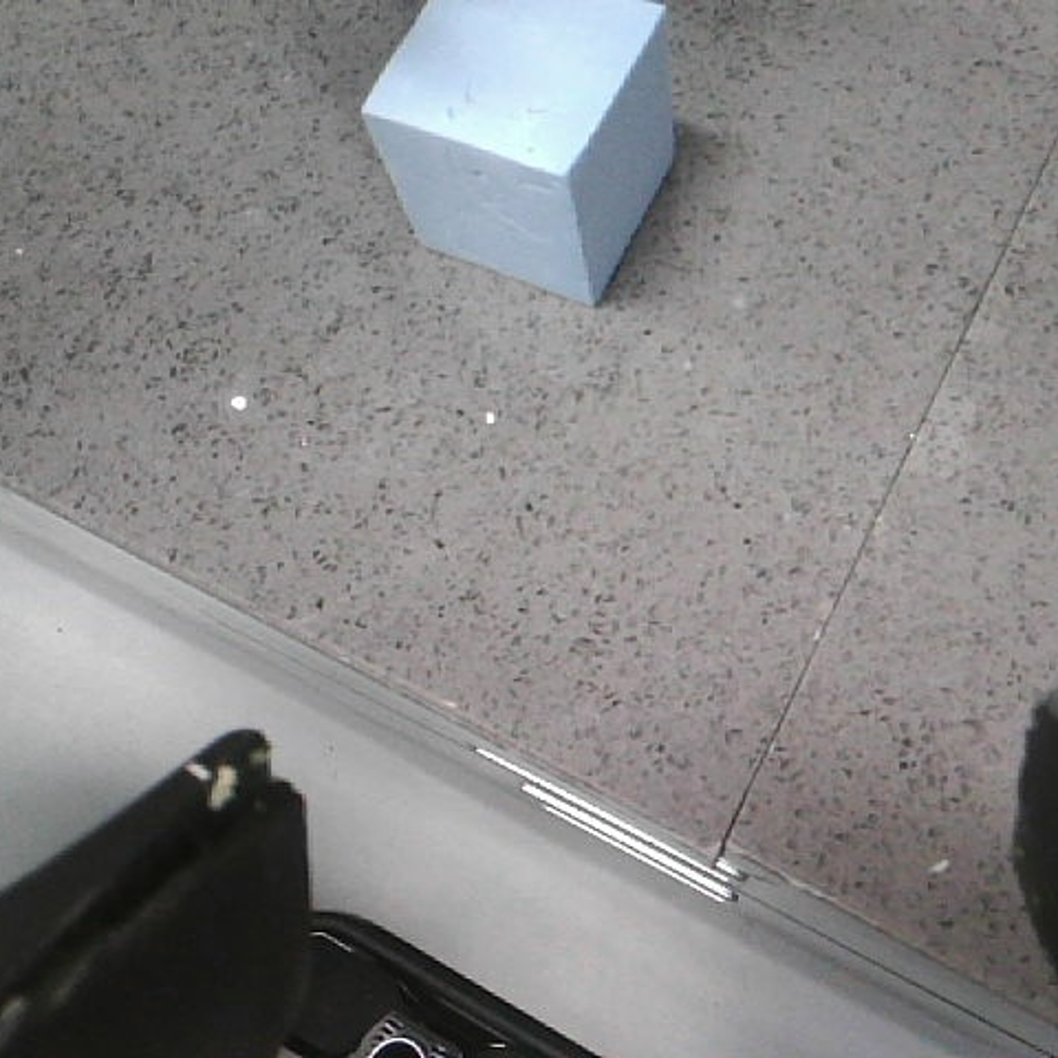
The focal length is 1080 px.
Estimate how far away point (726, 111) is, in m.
0.342
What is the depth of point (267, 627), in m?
0.288
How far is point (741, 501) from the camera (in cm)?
29.2
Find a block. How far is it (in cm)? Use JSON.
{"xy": [516, 115], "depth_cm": 27.2}
